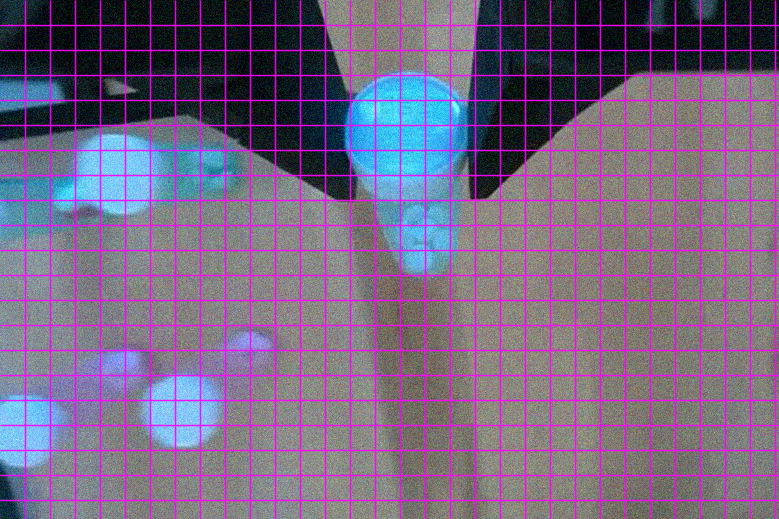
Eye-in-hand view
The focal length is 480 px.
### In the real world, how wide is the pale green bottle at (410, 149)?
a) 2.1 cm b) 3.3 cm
a

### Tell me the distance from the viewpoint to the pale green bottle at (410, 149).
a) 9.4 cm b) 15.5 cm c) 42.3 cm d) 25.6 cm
a

